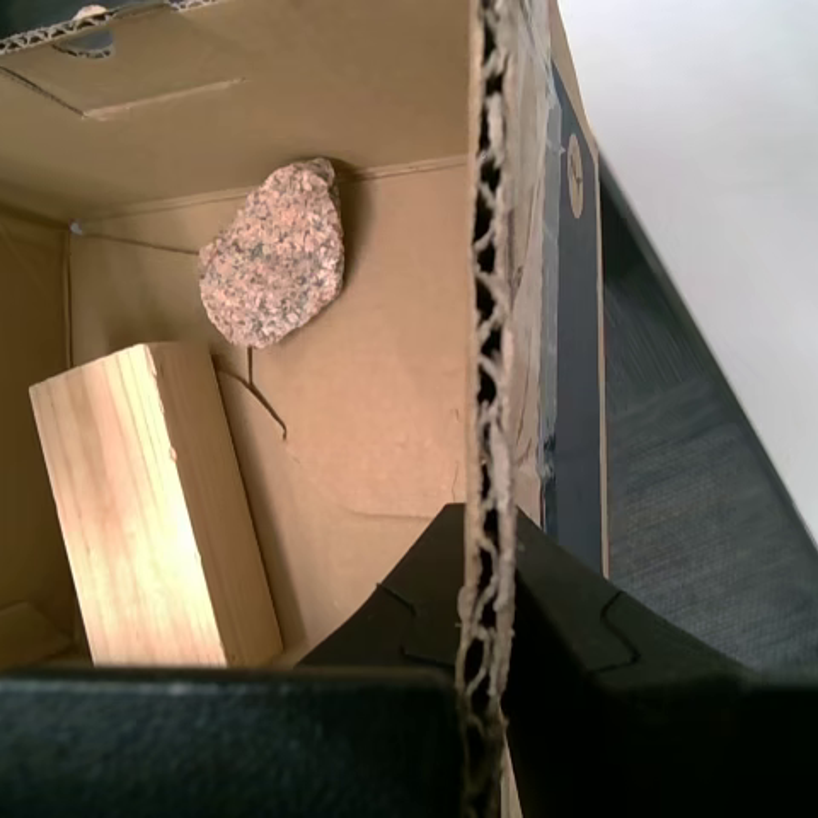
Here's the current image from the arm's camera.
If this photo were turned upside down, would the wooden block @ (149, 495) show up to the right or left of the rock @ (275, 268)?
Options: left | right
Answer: right
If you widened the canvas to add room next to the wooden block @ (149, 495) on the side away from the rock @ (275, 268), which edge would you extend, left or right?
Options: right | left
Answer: left
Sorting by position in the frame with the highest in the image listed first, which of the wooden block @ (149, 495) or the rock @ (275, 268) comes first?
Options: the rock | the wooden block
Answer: the rock
